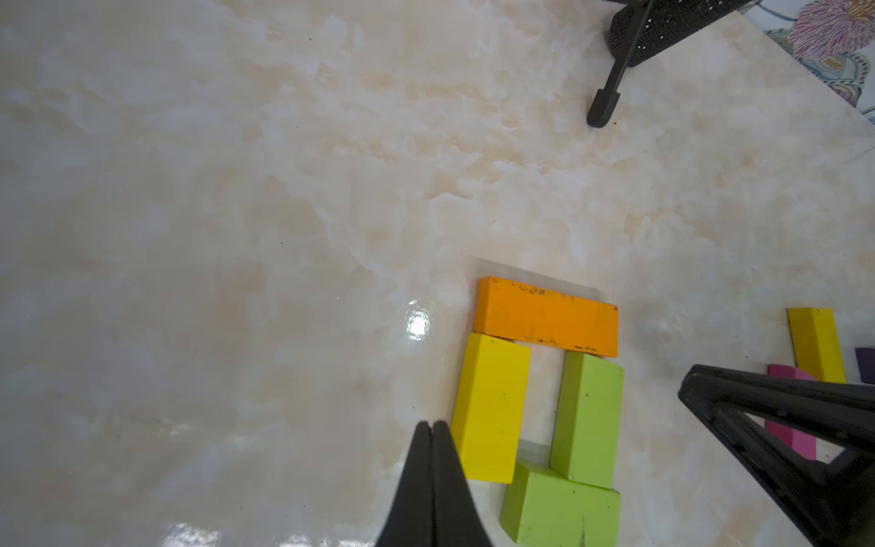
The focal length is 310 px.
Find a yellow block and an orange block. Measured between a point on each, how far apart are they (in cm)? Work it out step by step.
Yellow block: pixel (487, 416), depth ~ 14.5 cm
Orange block: pixel (524, 312), depth ~ 16.0 cm
Difference across the image ~ 4.9 cm
Depth difference = 16.0 - 14.5 = 1.5 cm
Total distance = sqrt(difference across the image**2 + depth difference**2) = sqrt(4.9**2 + 1.5**2) = 5.1 cm
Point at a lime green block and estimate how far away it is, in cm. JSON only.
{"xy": [557, 511], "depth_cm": 15.0}
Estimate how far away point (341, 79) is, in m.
0.161
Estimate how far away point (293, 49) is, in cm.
15.5
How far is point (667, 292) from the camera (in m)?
0.215
